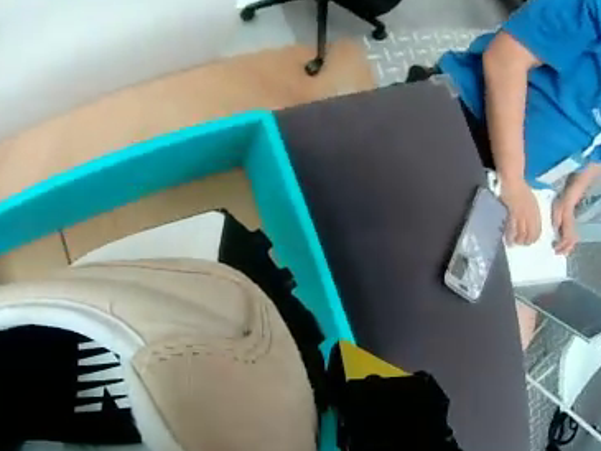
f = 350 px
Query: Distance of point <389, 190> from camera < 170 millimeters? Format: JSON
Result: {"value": false}
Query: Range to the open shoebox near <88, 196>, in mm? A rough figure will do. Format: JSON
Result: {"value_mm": 243}
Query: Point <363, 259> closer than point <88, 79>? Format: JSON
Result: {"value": true}
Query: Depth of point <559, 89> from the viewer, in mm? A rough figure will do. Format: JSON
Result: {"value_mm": 504}
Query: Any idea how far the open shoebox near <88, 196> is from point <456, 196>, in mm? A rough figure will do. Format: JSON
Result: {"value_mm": 428}
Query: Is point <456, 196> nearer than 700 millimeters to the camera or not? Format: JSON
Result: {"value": true}
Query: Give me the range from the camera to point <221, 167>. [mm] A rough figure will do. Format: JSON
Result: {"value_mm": 330}
